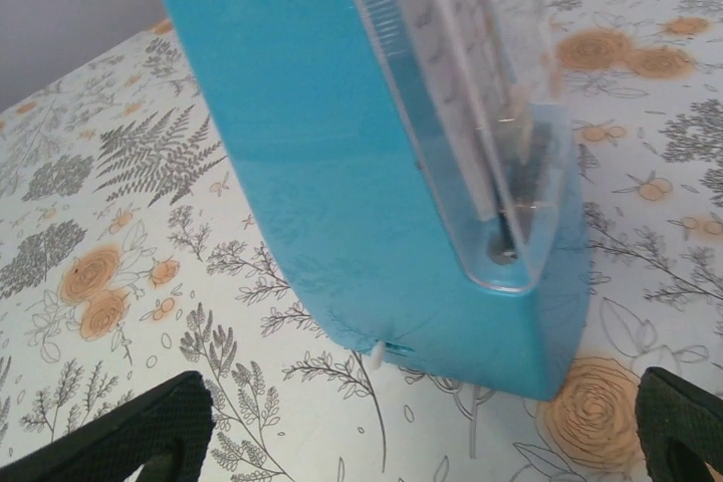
- Tell me the sideways offset of the light-blue metronome relative to the end effector.
- left 0.005 meters
- How far away along the pointing direction is the light-blue metronome from the gripper fingertips?
- 0.025 meters
- Where does the light-blue metronome lie vertically with respect to the gripper's line of approach, according to the wrist camera?
- up 0.046 meters
